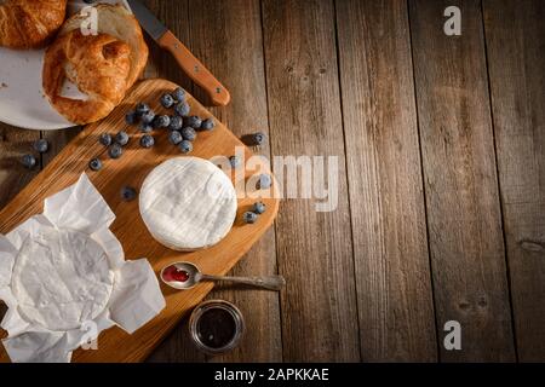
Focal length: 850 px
width of the small glass jar = 60 millimeters
width across the baked bread roll near (95, 63) = 96 millimeters
the metal spoon real-world length = 139 millimeters
the white rind of cheese near (61, 279) aperture needed = 110 millimeters
width of the camembert cheese wheel near (188, 203) in scene = 107 millimeters
